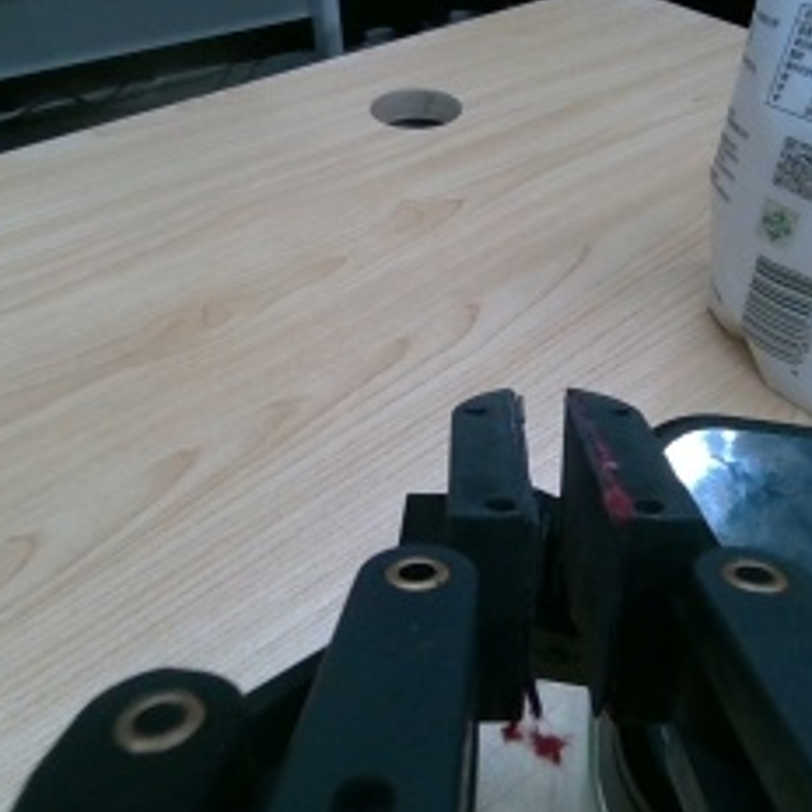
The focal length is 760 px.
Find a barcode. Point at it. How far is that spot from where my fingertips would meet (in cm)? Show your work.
Where the fingertips would meet: at (531, 464), depth ≈ 11.4 cm
Barcode: at (782, 309), depth ≈ 24.5 cm
Forward = object depth - fingertip depth = 24.5 - 11.4 = 13.1 cm
Right of the fingertips ≈ 9.2 cm
Down from the fingertips ≈ -4.1 cm
Total distance = sqrt(forward^2 + right^2 + down^2) = sqrt(13.1^2 + 9.2^2 + (-4.1)^2) = 16.5 cm
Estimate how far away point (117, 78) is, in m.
1.487
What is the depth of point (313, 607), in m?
0.202
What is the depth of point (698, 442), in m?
0.133
